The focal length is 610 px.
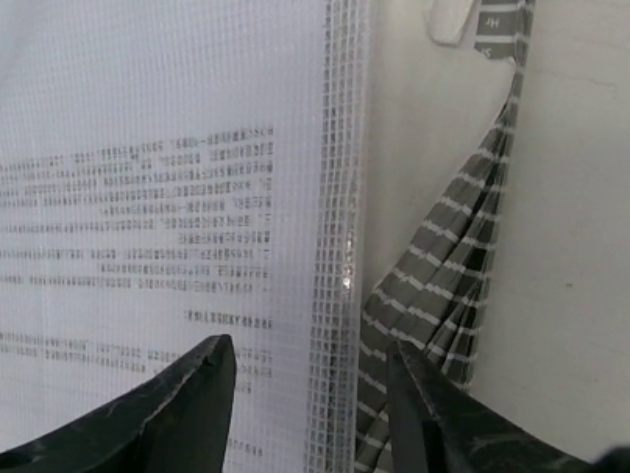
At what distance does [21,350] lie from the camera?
26.3 cm

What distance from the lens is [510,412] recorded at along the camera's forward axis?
16.1 centimetres

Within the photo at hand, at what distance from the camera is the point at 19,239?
262mm

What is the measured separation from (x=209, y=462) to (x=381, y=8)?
131 millimetres

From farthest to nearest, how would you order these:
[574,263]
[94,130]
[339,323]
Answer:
1. [94,130]
2. [339,323]
3. [574,263]

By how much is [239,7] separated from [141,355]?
126mm

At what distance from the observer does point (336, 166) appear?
18.2cm

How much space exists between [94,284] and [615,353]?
0.185 m

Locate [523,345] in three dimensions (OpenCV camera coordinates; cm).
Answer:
(5.5, 2.9, 15.9)

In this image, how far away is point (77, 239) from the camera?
24.4cm

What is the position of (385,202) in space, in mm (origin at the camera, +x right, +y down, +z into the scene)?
(20, -10, 176)

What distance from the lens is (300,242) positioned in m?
0.187

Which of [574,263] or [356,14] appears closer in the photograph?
[574,263]

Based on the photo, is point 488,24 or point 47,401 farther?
point 47,401

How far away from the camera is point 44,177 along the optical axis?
0.254m

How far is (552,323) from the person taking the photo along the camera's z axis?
0.156 m

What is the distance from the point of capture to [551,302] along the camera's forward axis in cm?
15.6

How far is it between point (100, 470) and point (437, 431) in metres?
0.046

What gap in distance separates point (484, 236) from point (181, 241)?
0.105 m

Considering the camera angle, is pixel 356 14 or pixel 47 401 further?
pixel 47 401

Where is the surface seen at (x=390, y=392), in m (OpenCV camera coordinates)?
(0.018, 0.037, 0.144)

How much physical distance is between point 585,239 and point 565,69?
0.141 feet

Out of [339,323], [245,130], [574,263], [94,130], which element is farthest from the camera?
[94,130]
